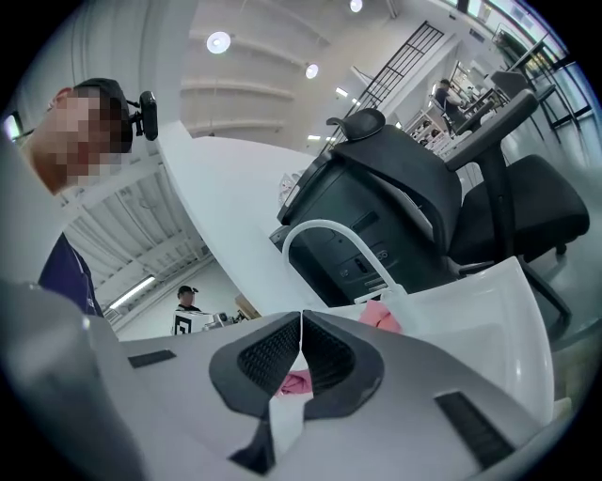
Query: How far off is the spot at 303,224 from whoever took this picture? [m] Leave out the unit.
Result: 0.286
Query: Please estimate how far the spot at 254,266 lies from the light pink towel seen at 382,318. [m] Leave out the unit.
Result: 0.526
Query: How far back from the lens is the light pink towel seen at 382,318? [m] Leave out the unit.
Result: 0.328
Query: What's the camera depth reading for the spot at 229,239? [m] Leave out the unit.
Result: 0.607
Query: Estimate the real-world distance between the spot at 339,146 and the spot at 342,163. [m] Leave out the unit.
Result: 0.071
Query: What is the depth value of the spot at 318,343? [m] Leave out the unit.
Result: 0.084
